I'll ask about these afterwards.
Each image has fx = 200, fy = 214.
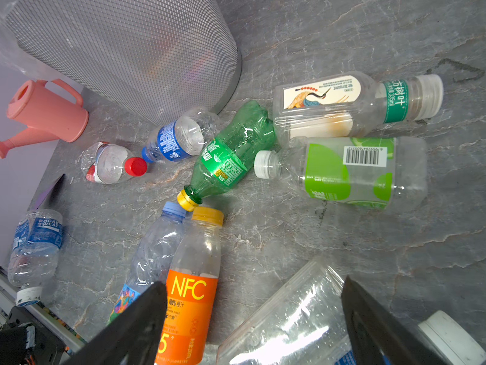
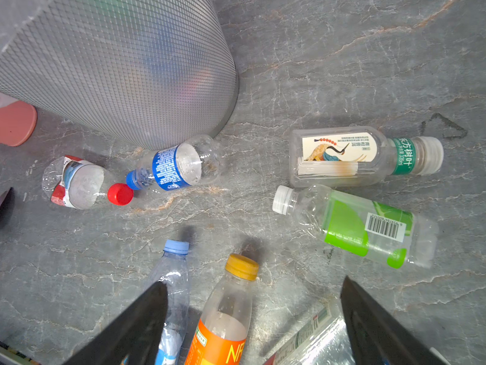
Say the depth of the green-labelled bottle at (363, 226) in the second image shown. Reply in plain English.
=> From the lens, the green-labelled bottle at (363, 226) in the second image shown is about 20 cm away.
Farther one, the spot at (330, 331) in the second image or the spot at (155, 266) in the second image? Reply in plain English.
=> Depth comparison of the spot at (330, 331) in the second image and the spot at (155, 266) in the second image: the farther is the spot at (155, 266) in the second image.
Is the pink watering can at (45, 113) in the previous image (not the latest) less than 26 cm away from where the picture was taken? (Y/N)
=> N.
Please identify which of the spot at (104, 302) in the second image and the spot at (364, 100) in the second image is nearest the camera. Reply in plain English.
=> Between the spot at (104, 302) in the second image and the spot at (364, 100) in the second image, the one more in the foreground is the spot at (364, 100) in the second image.
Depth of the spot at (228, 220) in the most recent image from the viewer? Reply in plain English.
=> The spot at (228, 220) in the most recent image is at a depth of 30 cm.
